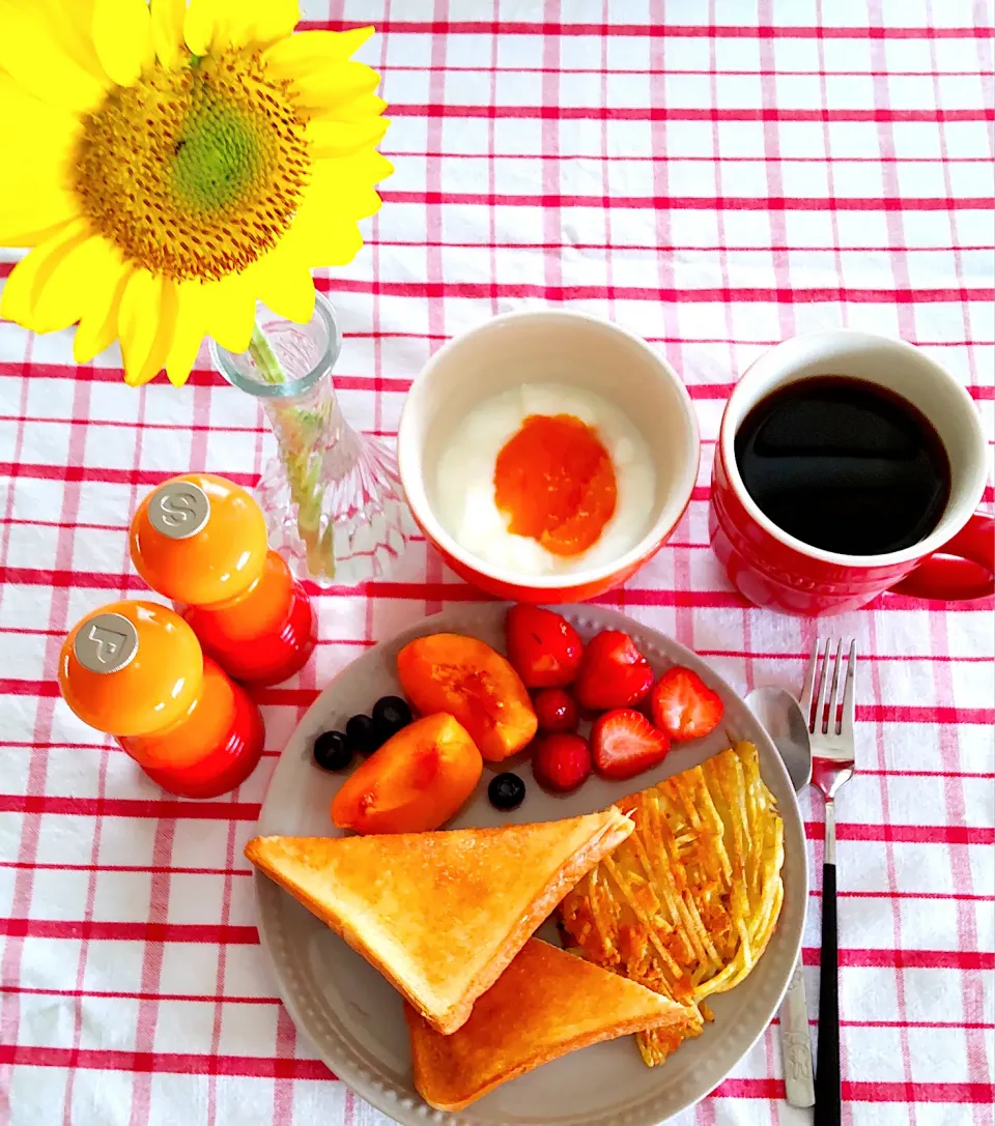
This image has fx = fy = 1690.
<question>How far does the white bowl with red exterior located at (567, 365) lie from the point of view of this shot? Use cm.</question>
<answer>about 64.6 centimetres</answer>
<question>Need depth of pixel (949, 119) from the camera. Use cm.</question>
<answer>about 74.3 centimetres</answer>
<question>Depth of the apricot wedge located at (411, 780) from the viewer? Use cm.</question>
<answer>about 63.0 centimetres</answer>
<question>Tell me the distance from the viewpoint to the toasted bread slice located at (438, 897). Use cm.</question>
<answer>about 62.4 centimetres</answer>
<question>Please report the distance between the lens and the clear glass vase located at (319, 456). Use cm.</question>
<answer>about 62.4 centimetres</answer>
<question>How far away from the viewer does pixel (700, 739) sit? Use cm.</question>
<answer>about 64.6 centimetres</answer>
